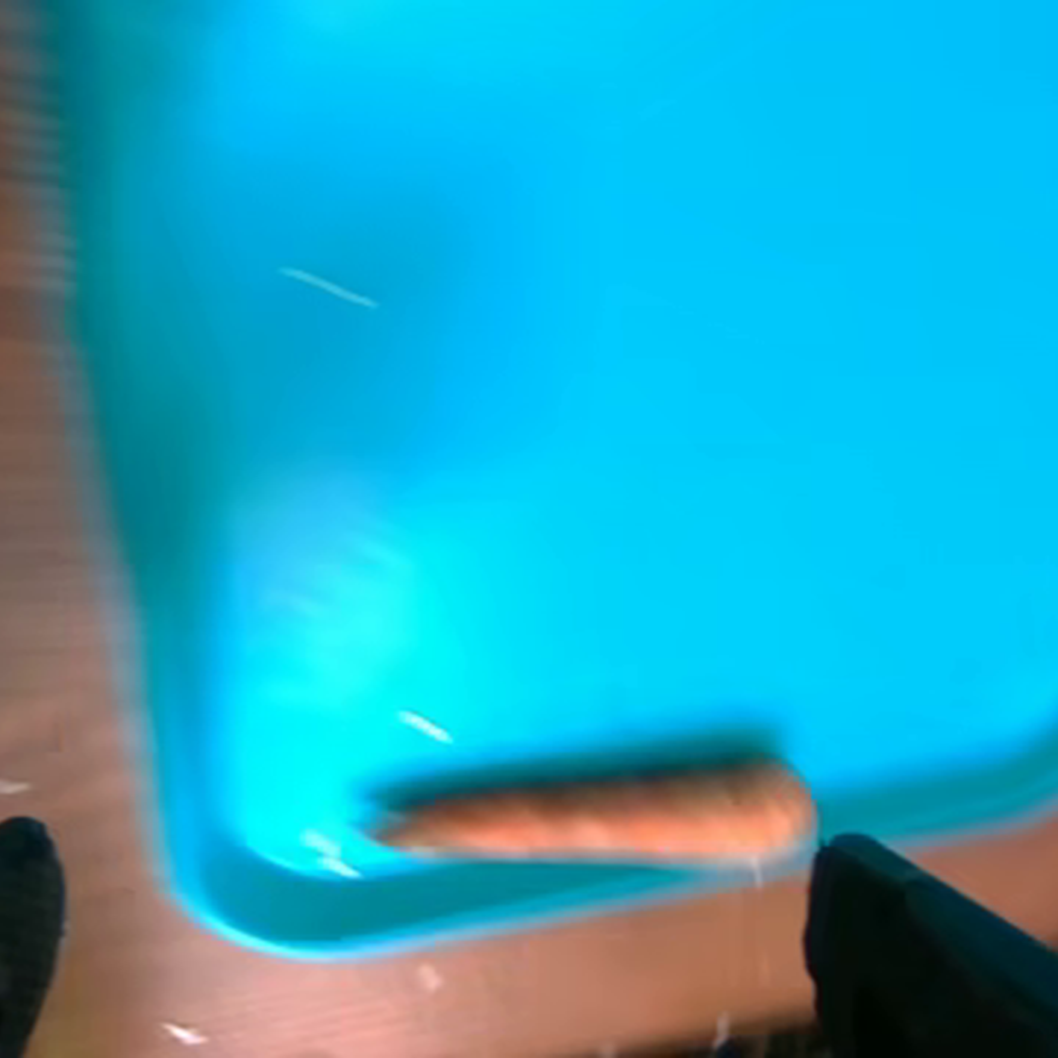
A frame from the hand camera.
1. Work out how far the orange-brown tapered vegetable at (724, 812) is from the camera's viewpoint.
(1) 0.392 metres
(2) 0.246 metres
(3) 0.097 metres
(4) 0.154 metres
2
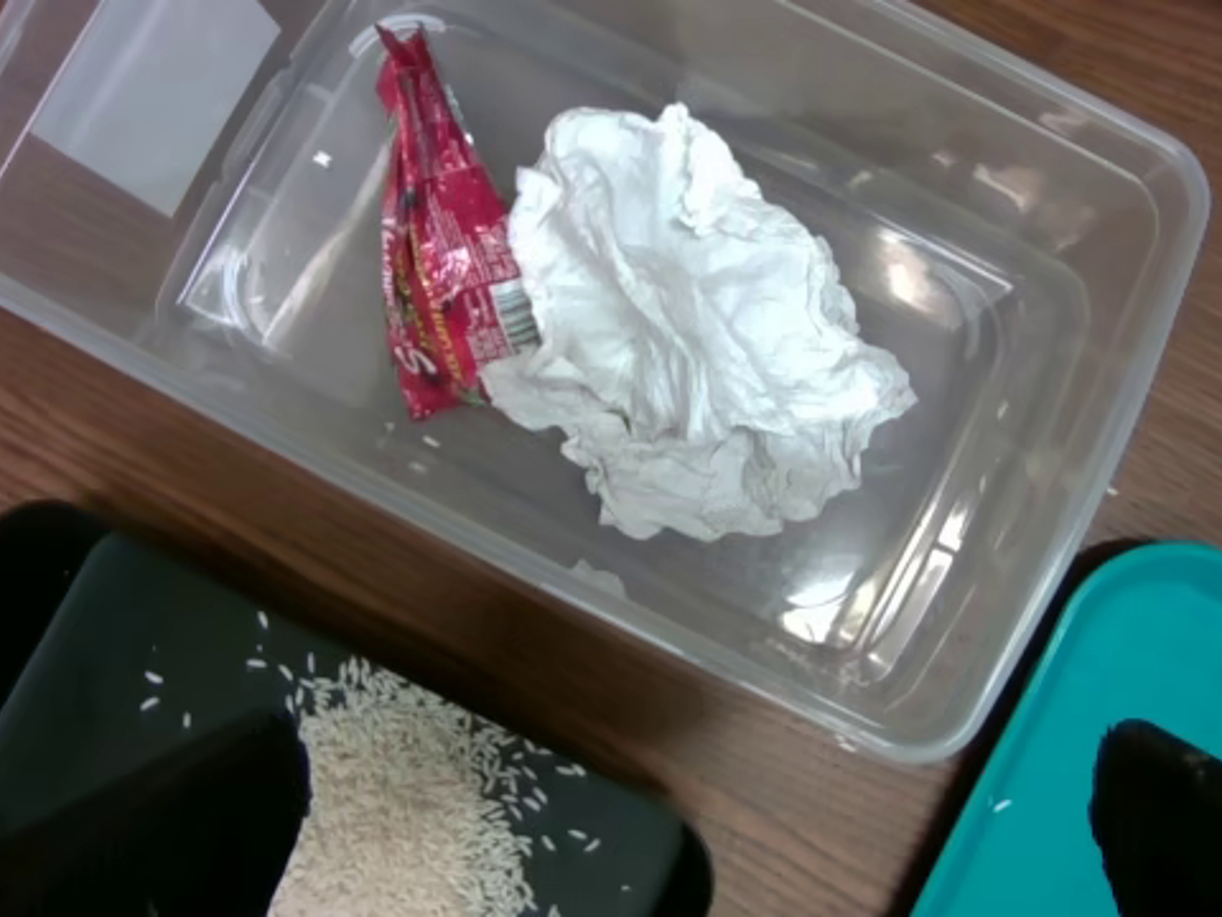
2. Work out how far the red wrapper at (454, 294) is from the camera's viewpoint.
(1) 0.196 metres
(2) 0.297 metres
2
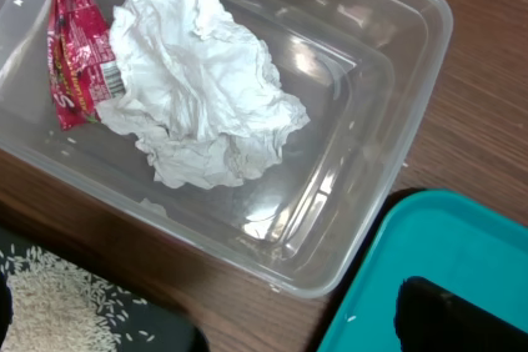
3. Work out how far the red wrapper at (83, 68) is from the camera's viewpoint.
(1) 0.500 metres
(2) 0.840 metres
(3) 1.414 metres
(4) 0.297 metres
4
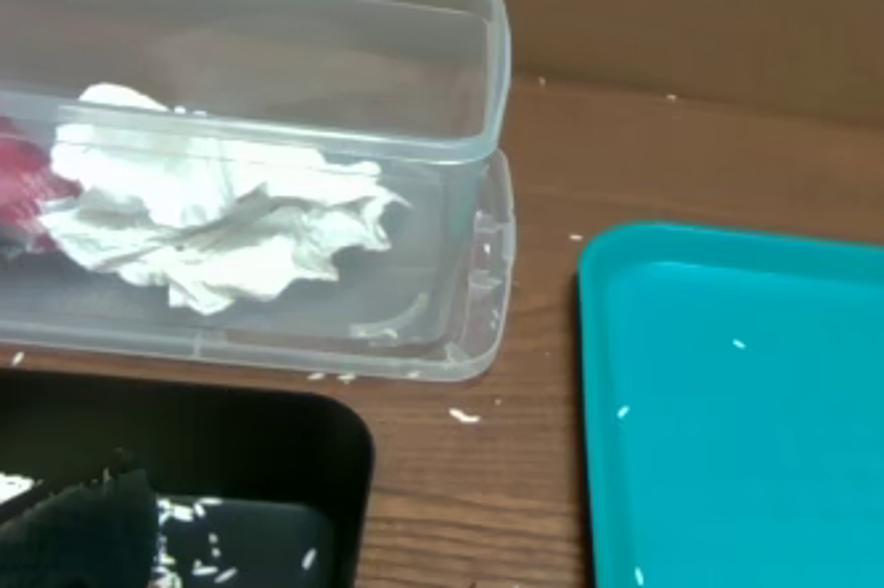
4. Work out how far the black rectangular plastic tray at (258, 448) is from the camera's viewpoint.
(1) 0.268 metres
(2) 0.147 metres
1
